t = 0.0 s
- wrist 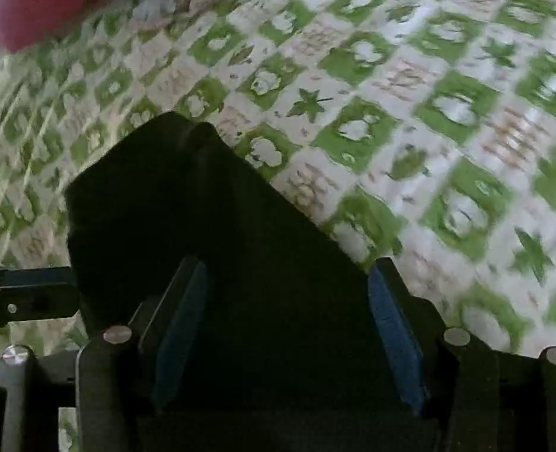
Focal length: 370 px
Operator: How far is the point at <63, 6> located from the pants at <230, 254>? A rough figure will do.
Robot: 0.38 m.
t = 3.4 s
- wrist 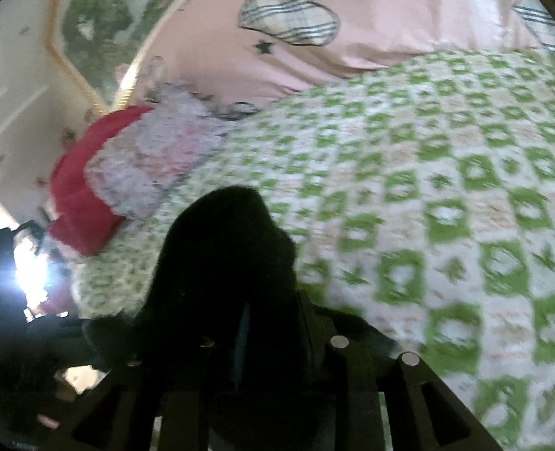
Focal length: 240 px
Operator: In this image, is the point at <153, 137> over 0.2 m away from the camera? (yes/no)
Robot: Yes.
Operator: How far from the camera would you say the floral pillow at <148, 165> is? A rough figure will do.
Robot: 0.56 m.
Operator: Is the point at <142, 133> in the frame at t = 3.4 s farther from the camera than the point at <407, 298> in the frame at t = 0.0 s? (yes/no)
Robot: Yes.
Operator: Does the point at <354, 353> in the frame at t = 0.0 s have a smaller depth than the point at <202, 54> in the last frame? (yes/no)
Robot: Yes.
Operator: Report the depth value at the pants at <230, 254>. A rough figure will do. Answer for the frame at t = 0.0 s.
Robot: 0.17 m.
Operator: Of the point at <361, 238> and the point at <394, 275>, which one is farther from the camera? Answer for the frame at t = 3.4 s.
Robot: The point at <361, 238>.
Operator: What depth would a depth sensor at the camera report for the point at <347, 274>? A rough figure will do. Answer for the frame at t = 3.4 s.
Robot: 0.18 m.
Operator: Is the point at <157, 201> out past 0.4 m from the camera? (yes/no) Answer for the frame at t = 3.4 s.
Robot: Yes.
